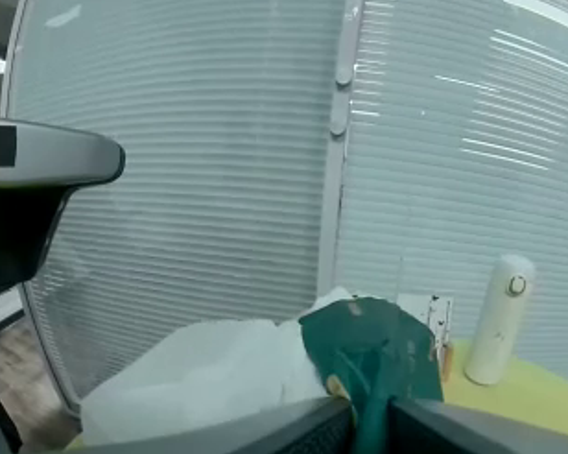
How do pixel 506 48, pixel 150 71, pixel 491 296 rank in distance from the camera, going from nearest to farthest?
pixel 491 296 < pixel 506 48 < pixel 150 71

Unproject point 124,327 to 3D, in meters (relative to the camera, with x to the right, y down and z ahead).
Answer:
(-0.480, 0.274, 0.784)

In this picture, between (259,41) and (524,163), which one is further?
(259,41)

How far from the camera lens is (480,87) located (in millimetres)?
422

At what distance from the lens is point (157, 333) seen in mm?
751

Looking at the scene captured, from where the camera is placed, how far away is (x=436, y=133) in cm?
46.9

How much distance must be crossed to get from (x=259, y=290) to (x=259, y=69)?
466mm

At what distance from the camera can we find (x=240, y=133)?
580 millimetres

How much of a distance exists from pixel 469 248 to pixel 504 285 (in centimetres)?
24.9

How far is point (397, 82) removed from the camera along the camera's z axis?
472mm

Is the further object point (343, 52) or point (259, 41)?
point (259, 41)

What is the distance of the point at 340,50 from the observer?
0.468m

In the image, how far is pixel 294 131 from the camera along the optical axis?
553 millimetres

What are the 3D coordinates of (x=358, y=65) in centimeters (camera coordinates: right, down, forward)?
(12.4, -30.9, 48.6)

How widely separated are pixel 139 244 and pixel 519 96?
0.907m

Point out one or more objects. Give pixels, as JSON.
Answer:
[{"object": "white bag", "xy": [194, 358]}, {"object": "green pack", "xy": [367, 347]}]

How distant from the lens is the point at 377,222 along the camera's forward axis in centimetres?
54.0

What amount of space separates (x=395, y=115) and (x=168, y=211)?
1.730 ft
